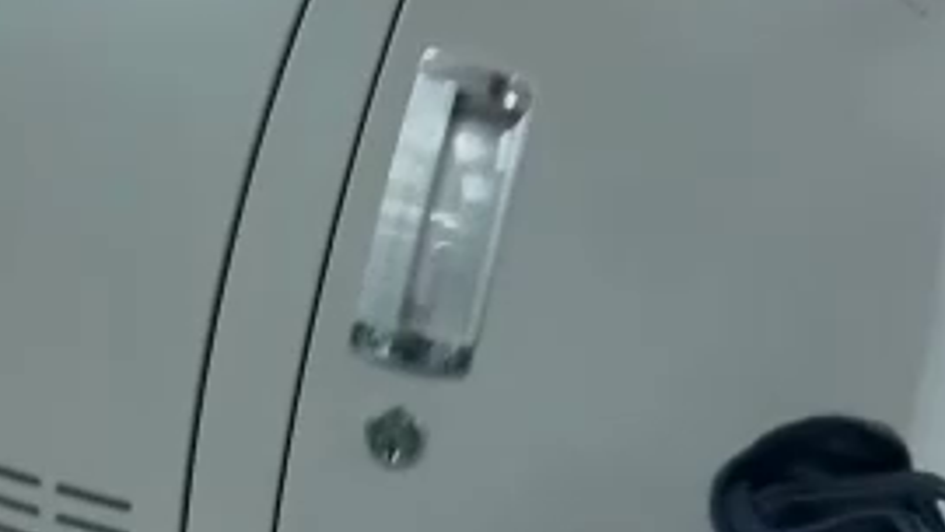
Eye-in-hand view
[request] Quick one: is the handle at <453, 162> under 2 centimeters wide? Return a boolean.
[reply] false
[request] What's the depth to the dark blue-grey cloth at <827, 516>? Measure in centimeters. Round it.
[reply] 14 centimeters
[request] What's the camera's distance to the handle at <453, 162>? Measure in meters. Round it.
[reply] 0.17 meters
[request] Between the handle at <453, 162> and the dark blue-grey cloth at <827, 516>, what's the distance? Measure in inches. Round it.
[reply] 7 inches
